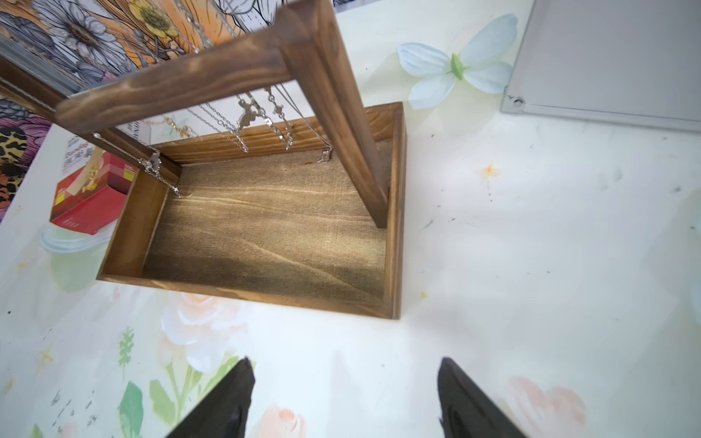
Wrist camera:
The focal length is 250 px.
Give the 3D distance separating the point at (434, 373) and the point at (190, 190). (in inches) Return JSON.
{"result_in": 12.3}
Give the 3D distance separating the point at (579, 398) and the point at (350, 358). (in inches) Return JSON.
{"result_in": 5.4}
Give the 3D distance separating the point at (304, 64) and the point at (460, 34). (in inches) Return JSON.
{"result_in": 9.6}
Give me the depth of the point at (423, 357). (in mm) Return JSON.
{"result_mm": 169}
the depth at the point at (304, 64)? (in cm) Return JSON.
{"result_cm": 7.6}
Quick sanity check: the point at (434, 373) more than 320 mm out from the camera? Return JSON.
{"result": false}
